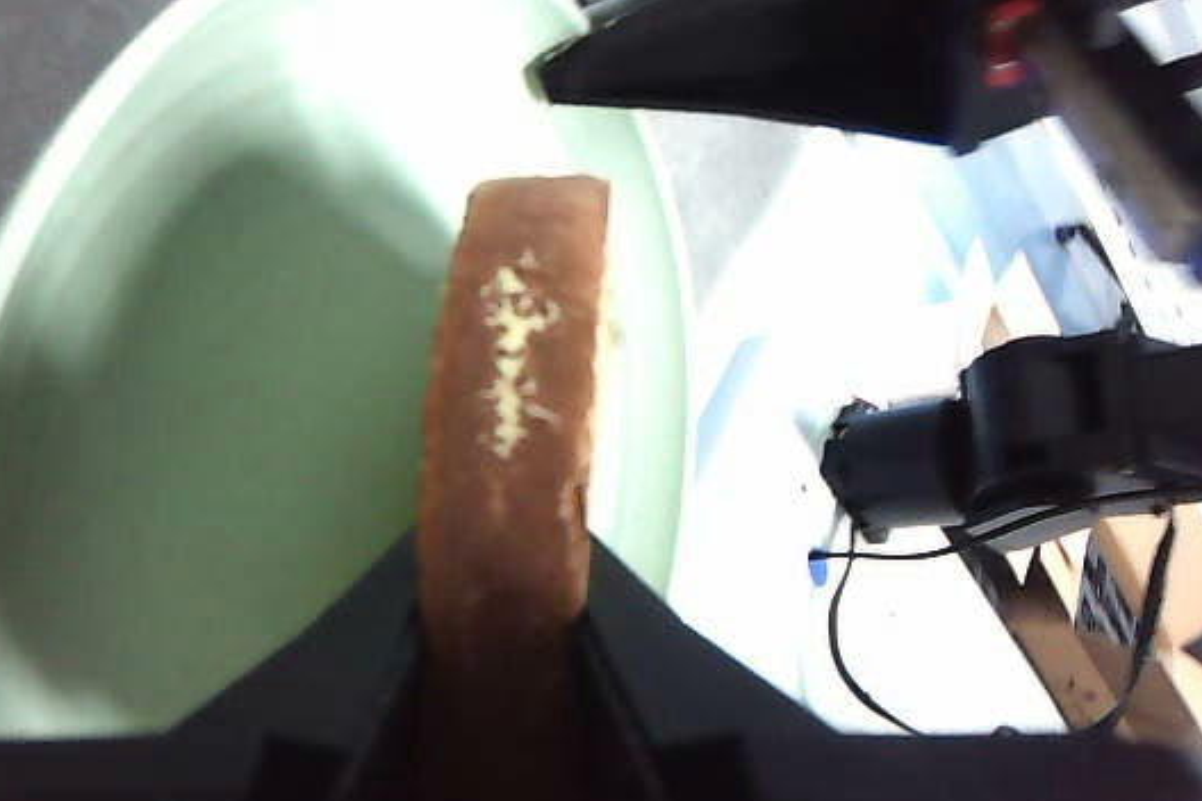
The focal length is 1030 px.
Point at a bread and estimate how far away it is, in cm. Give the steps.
Position in the image: (513, 369)
Edges: (420, 518), (584, 525)
Apparent size = √((584 − 420)² + (525 − 518)²) = 164 px
True size ≈ 1.5 cm
Depth = focal length × true size ÷ apparent size = 1030 × 1.5 ÷ 164 = 9.4 cm
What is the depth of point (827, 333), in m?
0.568
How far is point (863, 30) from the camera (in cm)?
21.3
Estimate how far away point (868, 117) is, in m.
0.222
